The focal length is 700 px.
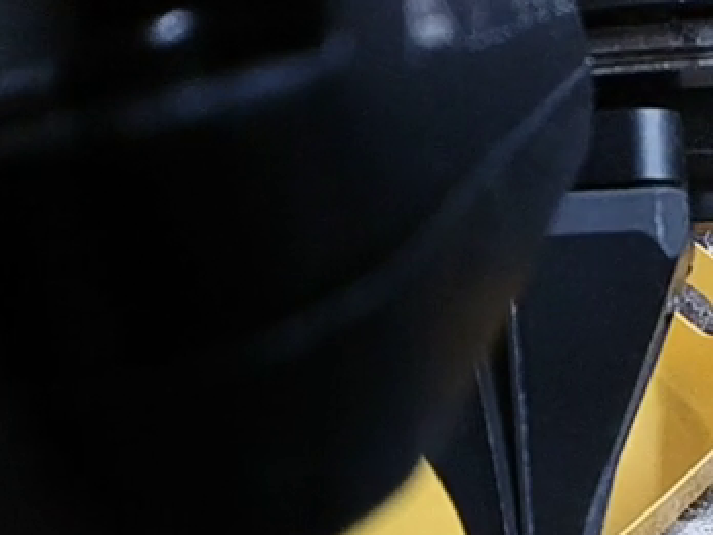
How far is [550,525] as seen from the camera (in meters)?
0.092

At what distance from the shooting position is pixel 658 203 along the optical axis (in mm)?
72

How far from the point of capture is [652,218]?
7.2 centimetres

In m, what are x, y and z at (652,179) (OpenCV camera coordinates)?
(0.033, -0.010, 0.073)

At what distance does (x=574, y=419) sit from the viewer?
8.5cm

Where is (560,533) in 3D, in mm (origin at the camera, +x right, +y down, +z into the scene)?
(29, 38, 91)

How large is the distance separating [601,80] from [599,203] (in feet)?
0.062

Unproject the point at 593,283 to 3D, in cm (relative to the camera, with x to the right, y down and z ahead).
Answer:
(2.7, 0.2, 7.8)

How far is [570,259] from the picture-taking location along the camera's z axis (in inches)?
3.07

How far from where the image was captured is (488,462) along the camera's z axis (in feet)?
0.300

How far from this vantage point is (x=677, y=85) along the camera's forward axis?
8.2 centimetres

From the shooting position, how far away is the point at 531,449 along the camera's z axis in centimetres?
8.9

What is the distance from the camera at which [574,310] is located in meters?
0.080
